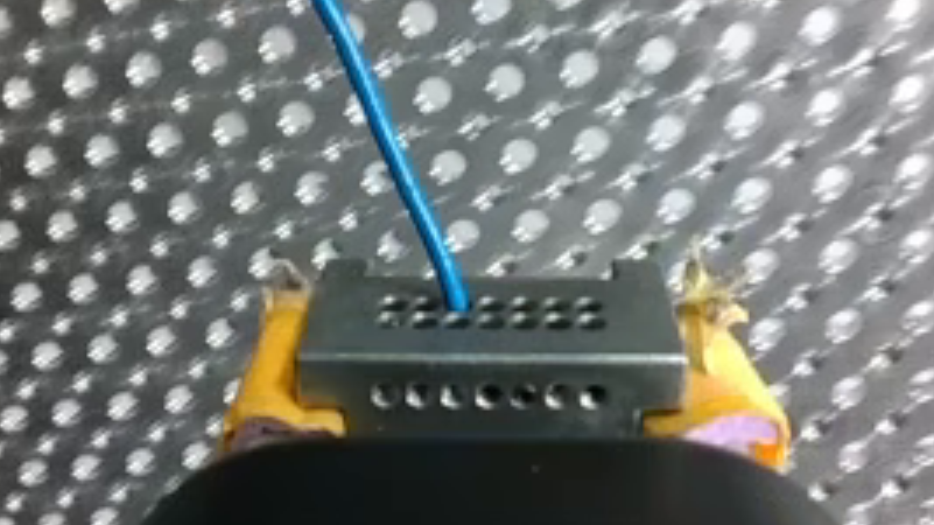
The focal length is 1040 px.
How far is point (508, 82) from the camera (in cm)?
27.7
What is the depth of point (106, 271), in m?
0.319
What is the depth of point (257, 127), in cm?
29.4
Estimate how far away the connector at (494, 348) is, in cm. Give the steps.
Actual size ~ 4.2 cm
Edges: (302, 348), (680, 348)
Size in the image = 680 - 302 = 378 px
Distance = focal length * actual size / size in the image = 1040 * 4.2 / 378 = 11.6 cm
